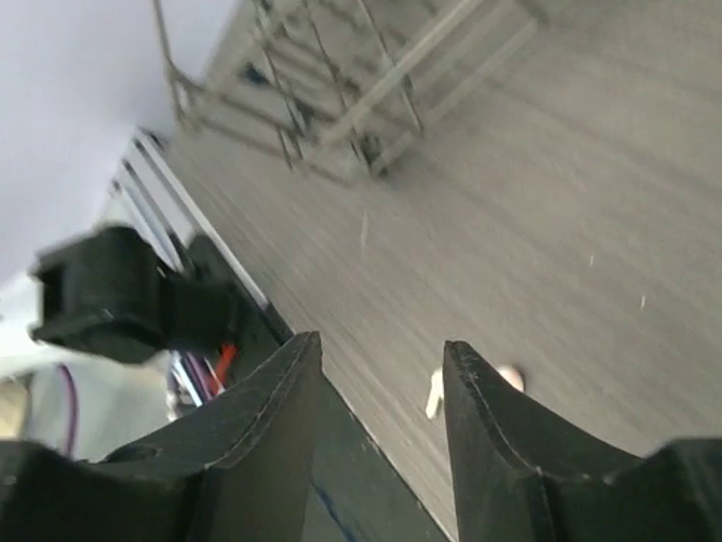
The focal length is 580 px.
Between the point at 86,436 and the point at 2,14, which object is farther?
the point at 86,436

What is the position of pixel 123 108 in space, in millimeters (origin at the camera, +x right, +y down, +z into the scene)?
(-267, -183, 669)

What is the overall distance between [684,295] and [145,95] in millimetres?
608

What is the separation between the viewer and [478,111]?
0.365 m

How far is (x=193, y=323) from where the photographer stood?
447 millimetres

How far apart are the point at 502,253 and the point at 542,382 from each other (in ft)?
0.254

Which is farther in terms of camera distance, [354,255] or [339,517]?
[354,255]

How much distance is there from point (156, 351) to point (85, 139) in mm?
361

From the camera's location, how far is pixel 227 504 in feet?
0.218

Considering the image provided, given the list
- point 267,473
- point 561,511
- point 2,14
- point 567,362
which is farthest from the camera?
point 2,14

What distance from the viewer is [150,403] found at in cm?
57.0

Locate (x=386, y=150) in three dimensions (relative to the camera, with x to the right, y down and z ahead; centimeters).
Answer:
(1.9, -8.4, 40.8)

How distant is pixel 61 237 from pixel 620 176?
0.659 metres

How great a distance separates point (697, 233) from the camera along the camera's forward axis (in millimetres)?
265

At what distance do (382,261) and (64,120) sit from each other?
1.462 ft

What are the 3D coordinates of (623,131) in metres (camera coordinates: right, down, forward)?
(0.138, -0.073, 0.298)

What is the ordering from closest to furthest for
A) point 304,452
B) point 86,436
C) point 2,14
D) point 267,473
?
point 267,473, point 304,452, point 2,14, point 86,436

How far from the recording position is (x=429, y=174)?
383 mm

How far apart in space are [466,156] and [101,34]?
451mm

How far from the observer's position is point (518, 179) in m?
0.336

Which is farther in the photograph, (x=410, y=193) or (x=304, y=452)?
(x=410, y=193)

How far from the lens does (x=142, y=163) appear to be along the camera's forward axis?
67.2 centimetres

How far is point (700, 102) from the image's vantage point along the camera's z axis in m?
0.274
